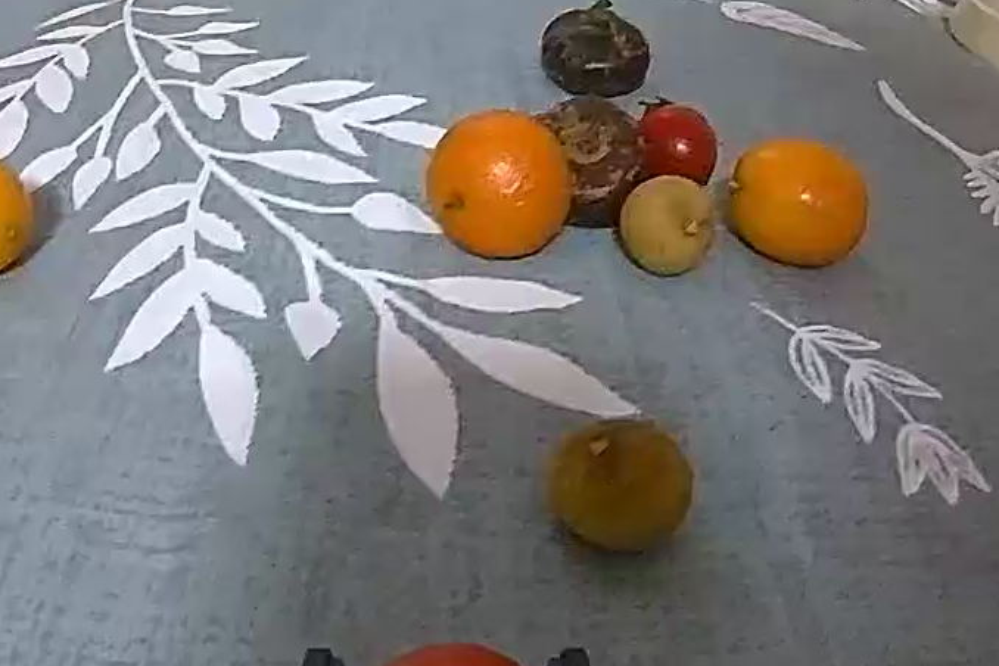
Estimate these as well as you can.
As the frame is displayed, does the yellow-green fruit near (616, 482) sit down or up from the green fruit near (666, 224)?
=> down
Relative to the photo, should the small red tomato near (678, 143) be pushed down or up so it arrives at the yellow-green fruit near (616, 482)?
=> down
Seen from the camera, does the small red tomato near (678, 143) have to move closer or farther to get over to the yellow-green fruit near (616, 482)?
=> closer
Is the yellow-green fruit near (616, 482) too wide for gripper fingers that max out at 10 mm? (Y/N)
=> Y
